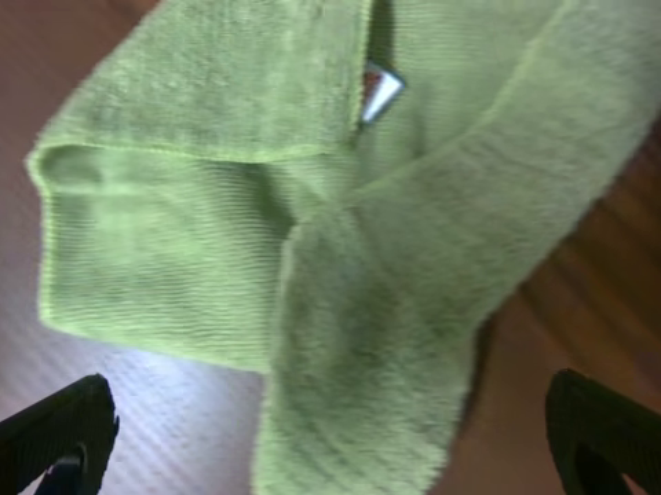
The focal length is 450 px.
Pixel (x=528, y=116) is how far from the camera? Reply in plain English. Measured from the camera, pixel (x=528, y=116) is 175 millimetres away.
Range to pixel (x=24, y=288)? Reply in plain English. Relative to the camera, pixel (x=24, y=288) sits at a depth of 198 millimetres.
Tell me how far it is between pixel (x=97, y=25) and pixel (x=528, y=116). Reply in plain English. The direct distance between pixel (x=97, y=25) and pixel (x=528, y=116) works out to 184 millimetres.
Between pixel (x=98, y=90) and pixel (x=53, y=327), what's the distance? Reply in plain English. Between pixel (x=98, y=90) and pixel (x=53, y=327), the distance is 106 millimetres.
Along the viewing direction, how far away is pixel (x=97, y=25)? Reply in plain English. From the lens, pixel (x=97, y=25) is about 190 millimetres away.
Guess how far pixel (x=98, y=90) is from the lens. Reply in plain English. The range from the camera to pixel (x=98, y=90) is 183 millimetres.
Estimate depth: pixel (x=486, y=385). Reply in plain English. The distance from the camera to pixel (x=486, y=385) is 181 millimetres.
